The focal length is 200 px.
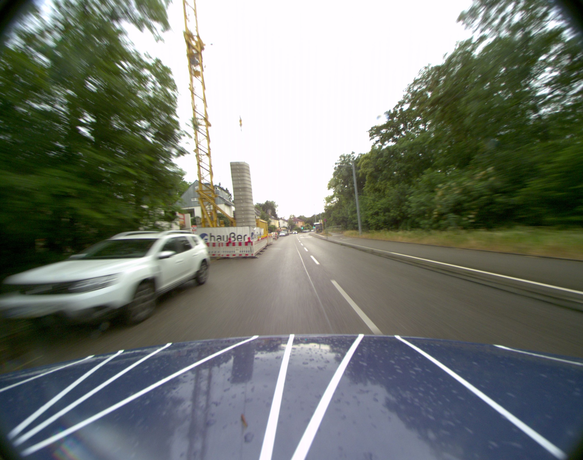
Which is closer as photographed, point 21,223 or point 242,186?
point 21,223

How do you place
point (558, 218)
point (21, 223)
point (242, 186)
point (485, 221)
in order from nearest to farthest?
point (21, 223)
point (558, 218)
point (485, 221)
point (242, 186)

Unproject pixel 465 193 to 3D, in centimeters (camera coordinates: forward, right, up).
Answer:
(1087, 917, 205)

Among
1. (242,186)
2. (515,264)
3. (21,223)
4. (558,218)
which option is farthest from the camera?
(242,186)

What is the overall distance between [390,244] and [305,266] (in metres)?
7.62

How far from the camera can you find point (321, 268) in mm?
8432

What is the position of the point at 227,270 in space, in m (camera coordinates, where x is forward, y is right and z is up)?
(9.22, -2.93, -1.71)

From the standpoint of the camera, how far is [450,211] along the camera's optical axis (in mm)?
11462

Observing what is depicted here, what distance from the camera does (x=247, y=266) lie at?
10.3 m

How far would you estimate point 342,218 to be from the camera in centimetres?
3781

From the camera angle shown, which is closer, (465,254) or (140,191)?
(140,191)

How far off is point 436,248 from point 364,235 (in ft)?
36.5

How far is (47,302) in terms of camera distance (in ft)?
9.35

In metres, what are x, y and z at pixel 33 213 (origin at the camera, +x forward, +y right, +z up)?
(5.48, -6.93, 0.49)

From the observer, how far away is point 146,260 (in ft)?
13.7

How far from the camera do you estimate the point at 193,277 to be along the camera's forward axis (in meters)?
5.77

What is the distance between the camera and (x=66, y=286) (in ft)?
9.94

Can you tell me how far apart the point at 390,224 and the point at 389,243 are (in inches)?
236

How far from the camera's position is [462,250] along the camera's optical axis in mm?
9063

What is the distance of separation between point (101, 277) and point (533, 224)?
1455 centimetres

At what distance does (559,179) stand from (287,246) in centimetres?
1780

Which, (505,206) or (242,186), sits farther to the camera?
(242,186)

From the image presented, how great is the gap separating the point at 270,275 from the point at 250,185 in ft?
31.5
